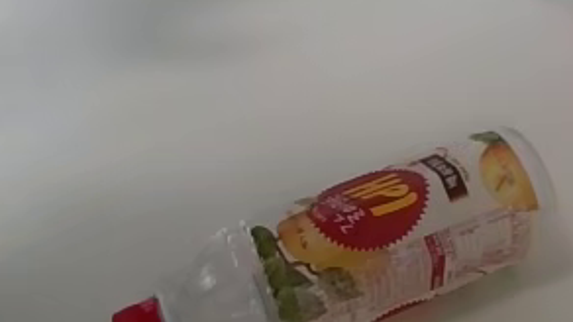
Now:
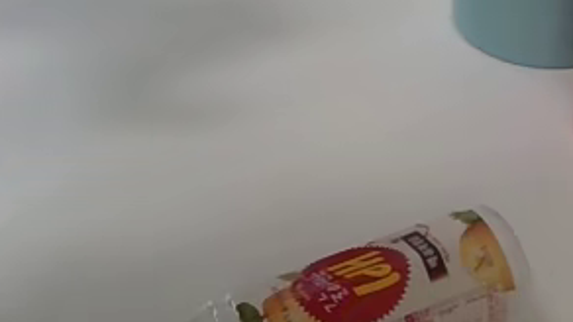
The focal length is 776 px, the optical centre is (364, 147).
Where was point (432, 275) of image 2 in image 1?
[452, 195]
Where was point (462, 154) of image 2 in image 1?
[483, 82]
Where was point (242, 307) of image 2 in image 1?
[256, 231]
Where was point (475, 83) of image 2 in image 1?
[497, 12]
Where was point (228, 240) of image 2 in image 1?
[244, 172]
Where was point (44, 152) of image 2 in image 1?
[57, 90]
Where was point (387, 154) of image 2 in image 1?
[406, 84]
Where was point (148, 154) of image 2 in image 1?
[162, 89]
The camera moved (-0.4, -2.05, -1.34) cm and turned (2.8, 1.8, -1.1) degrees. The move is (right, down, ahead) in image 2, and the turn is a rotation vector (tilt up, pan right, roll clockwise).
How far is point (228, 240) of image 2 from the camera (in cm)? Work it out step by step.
Match in image 1: (244, 172)
Lens distortion: small
Corrected for the turn = (244, 172) rotated by (-2.8, -1.8, 1.1) degrees = (218, 208)
Parallax in y = 208 - 240 = -32 px
Pixels from centre = 208 - 147 = 61 px
Depth = (focal length * move down - pixels from centre * move ahead) / parallax = (776 * (-2.05) - 61 * (-1.34)) / (-32) = (-1590.8 - (-81.74)) / (-32) = -1509.06 / (-32) = 47.2 cm
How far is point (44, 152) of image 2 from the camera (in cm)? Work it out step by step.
Match in image 1: (57, 90)
Lens distortion: small
Corrected for the turn = (57, 90) rotated by (-2.8, -1.8, 1.1) degrees = (30, 121)
Parallax in y = 121 - 152 = -31 px
Pixels from centre = 121 - 147 = -26 px
Depth = (focal length * move down - pixels from centre * move ahead) / parallax = (776 * (-2.05) - (-26) * (-1.34)) / (-31) = (-1590.8 - 34.84) / (-31) = -1625.64 / (-31) = 52.4 cm
